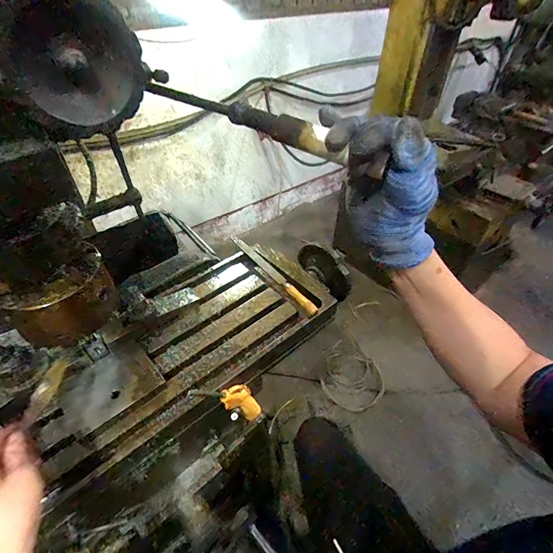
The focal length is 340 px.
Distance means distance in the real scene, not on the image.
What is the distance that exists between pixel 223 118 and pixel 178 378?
5.028ft

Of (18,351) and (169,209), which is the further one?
(169,209)

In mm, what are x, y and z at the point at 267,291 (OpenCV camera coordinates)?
(-17, 30, 672)

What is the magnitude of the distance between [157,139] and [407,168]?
1.574m

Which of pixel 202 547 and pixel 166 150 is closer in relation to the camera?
pixel 202 547

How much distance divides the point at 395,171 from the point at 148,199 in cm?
161.8

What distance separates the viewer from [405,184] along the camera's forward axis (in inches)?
9.58

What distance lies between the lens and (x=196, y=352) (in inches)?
22.17

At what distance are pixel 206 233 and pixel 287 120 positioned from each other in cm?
183.7

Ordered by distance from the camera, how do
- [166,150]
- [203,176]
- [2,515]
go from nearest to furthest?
1. [2,515]
2. [166,150]
3. [203,176]

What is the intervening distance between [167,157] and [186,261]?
1140 mm

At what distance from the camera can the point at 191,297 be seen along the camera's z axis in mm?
611

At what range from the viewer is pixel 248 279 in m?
0.688

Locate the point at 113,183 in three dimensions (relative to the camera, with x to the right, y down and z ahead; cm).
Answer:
(-73.3, -41.9, 152.4)

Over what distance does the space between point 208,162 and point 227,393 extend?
1.524 metres

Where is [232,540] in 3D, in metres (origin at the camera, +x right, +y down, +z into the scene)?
(-0.074, 0.446, 0.575)

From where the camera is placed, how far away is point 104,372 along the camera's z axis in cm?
51.3

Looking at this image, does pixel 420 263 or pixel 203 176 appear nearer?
pixel 420 263

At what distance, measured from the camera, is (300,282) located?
2.251 feet

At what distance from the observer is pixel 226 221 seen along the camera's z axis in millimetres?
2107

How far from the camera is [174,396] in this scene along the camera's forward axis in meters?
0.514

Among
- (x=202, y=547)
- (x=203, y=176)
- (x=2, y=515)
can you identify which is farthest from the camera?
(x=203, y=176)

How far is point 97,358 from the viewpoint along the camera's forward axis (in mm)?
521
